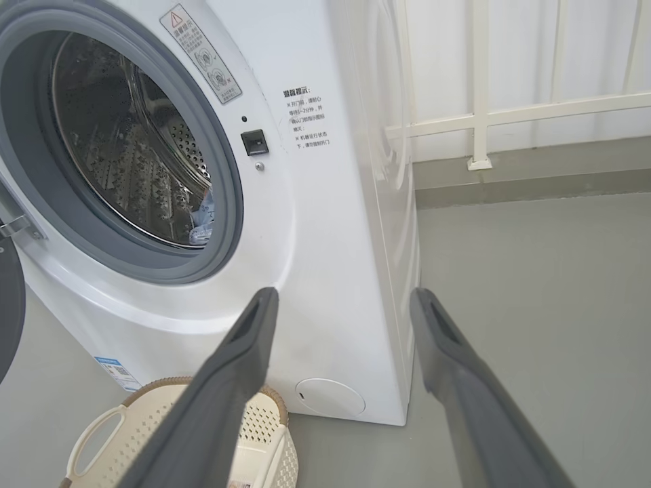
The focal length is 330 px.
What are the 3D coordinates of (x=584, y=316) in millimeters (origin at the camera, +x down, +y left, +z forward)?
(132, -469, 582)

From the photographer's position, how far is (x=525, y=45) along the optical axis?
0.836 metres

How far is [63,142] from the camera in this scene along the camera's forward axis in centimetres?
47.4

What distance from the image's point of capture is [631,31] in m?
0.759

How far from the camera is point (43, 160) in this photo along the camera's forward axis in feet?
1.450

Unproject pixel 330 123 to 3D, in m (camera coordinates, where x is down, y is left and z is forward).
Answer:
(-0.096, -0.004, 0.262)

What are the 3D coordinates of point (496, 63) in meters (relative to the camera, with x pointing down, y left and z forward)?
(-0.492, -0.464, 0.878)

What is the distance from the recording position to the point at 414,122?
3.257 feet

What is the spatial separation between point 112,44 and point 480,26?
858mm

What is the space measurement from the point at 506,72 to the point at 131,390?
1192mm

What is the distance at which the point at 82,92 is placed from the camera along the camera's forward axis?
535 mm

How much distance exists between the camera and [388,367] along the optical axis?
0.422 meters

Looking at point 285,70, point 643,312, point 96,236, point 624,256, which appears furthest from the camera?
point 624,256

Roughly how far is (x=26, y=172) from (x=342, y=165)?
0.424 meters

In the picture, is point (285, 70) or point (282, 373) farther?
point (282, 373)

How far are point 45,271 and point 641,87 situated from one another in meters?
1.380

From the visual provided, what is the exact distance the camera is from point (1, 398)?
0.757 metres

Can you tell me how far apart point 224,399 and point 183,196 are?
68.6 centimetres

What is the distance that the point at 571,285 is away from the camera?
2.125ft

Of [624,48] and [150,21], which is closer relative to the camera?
[150,21]

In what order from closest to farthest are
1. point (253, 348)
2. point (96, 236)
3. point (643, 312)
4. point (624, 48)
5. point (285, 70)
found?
point (253, 348) → point (285, 70) → point (96, 236) → point (643, 312) → point (624, 48)

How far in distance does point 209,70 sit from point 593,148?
3.668ft

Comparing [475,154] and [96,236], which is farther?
[475,154]
